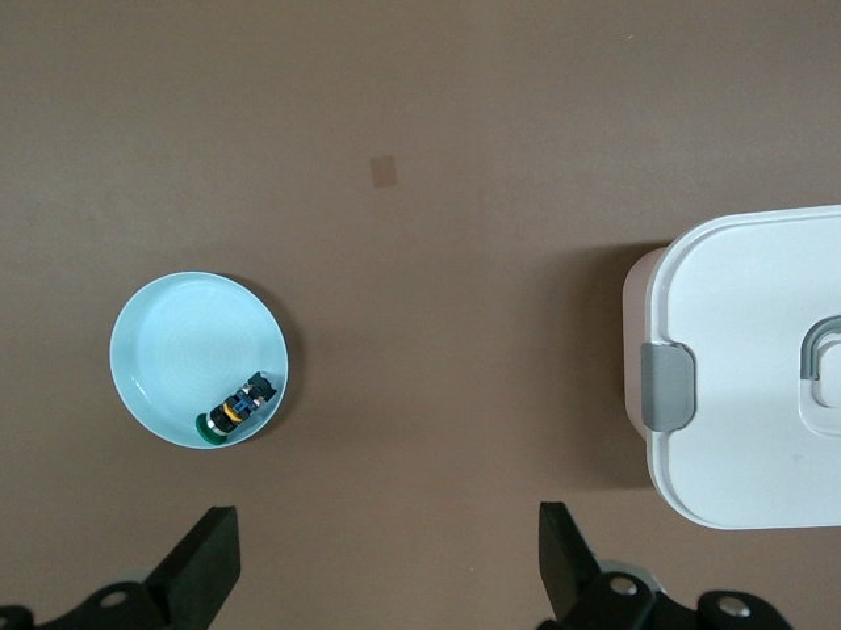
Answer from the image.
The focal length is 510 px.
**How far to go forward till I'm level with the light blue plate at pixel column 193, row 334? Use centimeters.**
37.3 cm

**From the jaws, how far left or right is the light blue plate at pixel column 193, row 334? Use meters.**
Left by 0.234 m

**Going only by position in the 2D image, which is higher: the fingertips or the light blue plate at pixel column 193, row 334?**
The light blue plate at pixel column 193, row 334

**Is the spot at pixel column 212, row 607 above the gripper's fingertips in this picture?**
No

